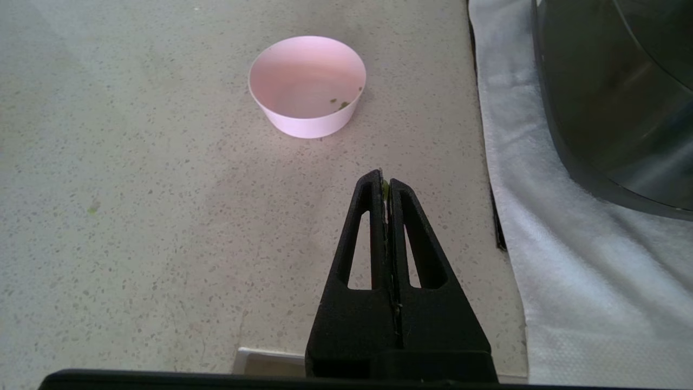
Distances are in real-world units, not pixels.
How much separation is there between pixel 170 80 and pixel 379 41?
0.261m

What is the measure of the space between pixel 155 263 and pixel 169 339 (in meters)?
0.068

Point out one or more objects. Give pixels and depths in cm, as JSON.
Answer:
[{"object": "white cloth", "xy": [569, 270], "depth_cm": 29.7}]

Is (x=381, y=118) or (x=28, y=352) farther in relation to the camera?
(x=381, y=118)

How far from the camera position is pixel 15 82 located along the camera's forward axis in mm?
409

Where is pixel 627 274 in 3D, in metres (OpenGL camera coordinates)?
(0.236, -0.063, -0.294)

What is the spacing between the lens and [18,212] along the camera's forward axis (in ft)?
1.084

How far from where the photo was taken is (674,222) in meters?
0.320

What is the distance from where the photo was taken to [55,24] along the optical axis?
456 mm

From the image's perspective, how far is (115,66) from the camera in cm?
42.1

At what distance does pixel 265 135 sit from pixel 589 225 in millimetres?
326

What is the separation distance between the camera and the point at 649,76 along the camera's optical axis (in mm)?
221

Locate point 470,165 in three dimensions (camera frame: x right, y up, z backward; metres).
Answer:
(0.124, 0.035, -0.358)

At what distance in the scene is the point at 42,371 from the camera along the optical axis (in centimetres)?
26.5

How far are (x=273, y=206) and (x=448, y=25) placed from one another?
344 millimetres

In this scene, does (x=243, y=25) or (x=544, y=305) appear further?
(x=243, y=25)

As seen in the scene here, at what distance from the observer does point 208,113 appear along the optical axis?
38.8cm
